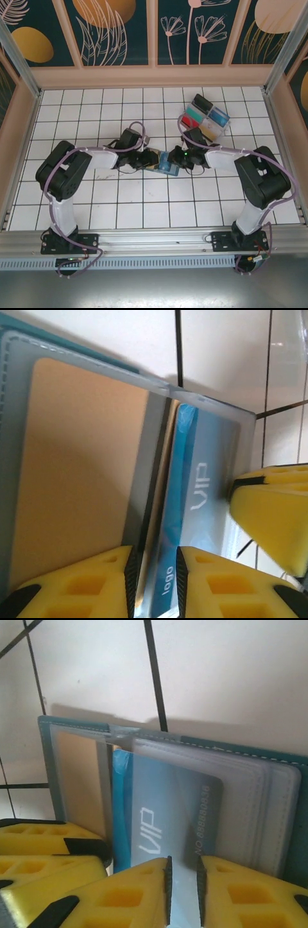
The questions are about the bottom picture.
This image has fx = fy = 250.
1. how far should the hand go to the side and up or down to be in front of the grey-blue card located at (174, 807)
Left: 0.4 centimetres / up: 1.9 centimetres.
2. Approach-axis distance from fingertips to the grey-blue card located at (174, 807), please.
~1.3 centimetres.
